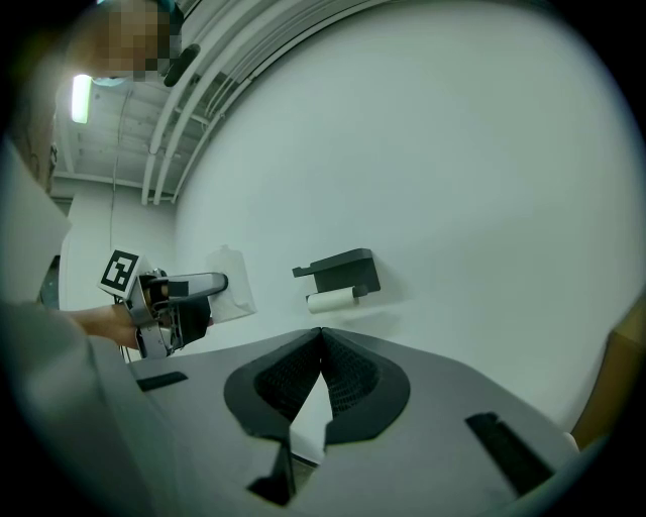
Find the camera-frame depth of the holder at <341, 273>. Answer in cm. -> Maybe 37.5 centimetres.
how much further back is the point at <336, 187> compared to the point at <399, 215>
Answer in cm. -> About 7.7 centimetres.
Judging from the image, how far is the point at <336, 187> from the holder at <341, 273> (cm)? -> Straight line: 22.7 centimetres.
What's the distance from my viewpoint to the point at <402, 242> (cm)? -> Estimated at 30.6 centimetres.
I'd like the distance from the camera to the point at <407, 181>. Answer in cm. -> It's roughly 29.7 centimetres from the lens.
